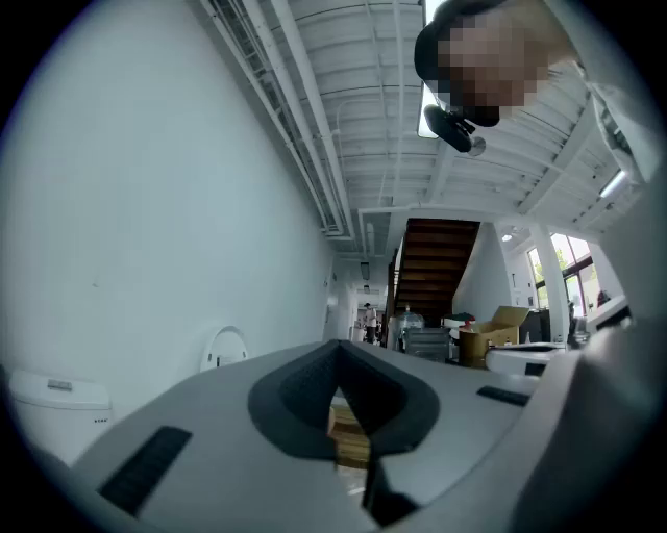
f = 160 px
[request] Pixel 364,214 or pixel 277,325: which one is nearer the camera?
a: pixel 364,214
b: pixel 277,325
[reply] b: pixel 277,325
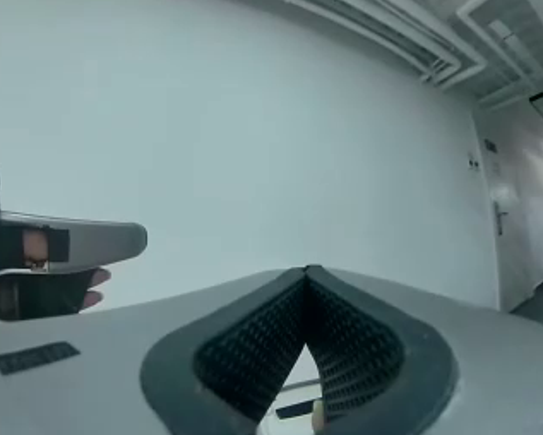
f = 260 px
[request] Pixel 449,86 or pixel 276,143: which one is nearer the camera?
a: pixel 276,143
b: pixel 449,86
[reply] a: pixel 276,143
